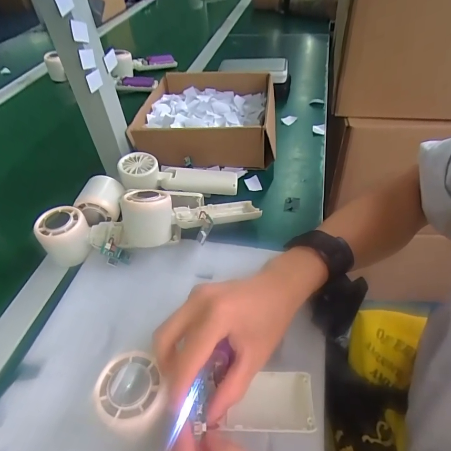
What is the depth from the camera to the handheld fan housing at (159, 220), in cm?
39.5
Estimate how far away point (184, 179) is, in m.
0.447
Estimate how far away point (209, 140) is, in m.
0.531
